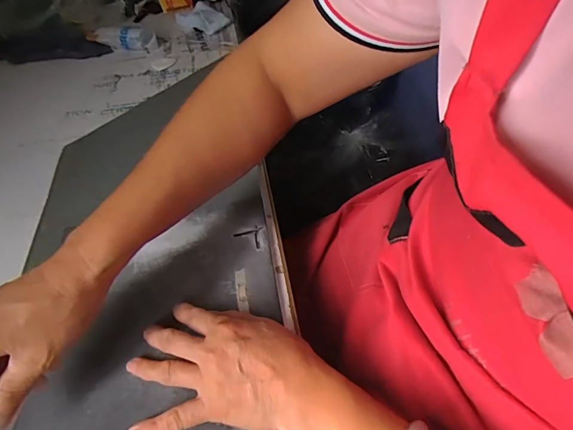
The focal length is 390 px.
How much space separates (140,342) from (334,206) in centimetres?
63.6

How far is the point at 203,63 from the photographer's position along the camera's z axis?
695 mm

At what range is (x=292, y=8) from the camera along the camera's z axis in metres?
0.31

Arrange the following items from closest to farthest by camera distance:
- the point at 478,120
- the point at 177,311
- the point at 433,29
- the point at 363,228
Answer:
1. the point at 478,120
2. the point at 433,29
3. the point at 177,311
4. the point at 363,228

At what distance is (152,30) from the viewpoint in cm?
75.6

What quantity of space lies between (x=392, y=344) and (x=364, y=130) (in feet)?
2.42

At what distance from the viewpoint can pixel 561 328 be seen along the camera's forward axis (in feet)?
0.72

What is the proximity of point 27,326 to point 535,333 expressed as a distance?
316 mm

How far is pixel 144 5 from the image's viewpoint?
0.83 meters

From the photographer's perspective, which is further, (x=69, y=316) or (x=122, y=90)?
(x=122, y=90)

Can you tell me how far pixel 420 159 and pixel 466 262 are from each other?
66.4 cm

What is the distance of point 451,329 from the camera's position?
11.70 inches

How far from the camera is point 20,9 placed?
2.661 feet

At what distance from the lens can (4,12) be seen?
78.0 centimetres

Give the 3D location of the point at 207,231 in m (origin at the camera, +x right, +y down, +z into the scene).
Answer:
(-0.087, 0.018, 0.432)

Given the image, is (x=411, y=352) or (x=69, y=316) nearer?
(x=69, y=316)

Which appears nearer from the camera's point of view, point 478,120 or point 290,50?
point 478,120

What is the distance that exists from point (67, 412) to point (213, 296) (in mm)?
147

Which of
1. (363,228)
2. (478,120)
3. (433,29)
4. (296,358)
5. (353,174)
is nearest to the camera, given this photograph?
(478,120)

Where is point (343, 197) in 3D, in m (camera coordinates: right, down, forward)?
(0.134, -0.041, 0.921)

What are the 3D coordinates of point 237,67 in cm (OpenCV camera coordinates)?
(-4.1, -12.3, 32.8)

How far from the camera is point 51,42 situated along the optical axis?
2.423ft

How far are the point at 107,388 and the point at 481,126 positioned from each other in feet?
1.12
